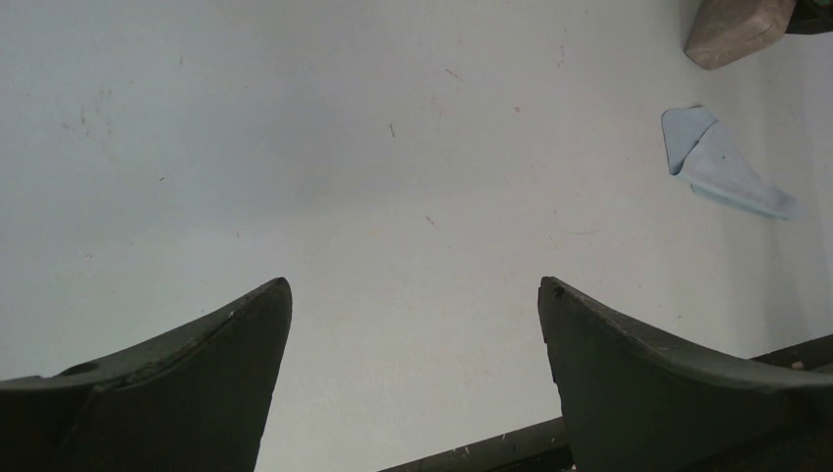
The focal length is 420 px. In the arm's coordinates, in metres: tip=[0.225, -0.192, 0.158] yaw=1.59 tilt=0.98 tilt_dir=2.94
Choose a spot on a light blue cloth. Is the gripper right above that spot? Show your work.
Light blue cloth: pixel (706, 162)
Spot straight below the gripper: (350, 277)
Gap right in the picture: about 0.329 m
Gap up in the picture: about 0.101 m
Picture right, in the arm's axes = (cos(yaw), sin(yaw)) = (cos(1.59), sin(1.59)) = (-0.019, 1.000)
Picture up, in the arm's axes = (-sin(yaw), cos(yaw)) = (-1.000, -0.019)
Move = gap right * picture right + gap up * picture up = 0.329 * (-0.019, 1.000) + 0.101 * (-1.000, -0.019) = (-0.107, 0.327) m
Target = tip + move = (0.225, -0.192) + (-0.107, 0.327) = (0.118, 0.135) m
Length of the move = sqrt((-0.107)^2 + 0.327^2) = 0.344 m
Lined up (within 0.02 m)? 0.344 >= 0.02, so no
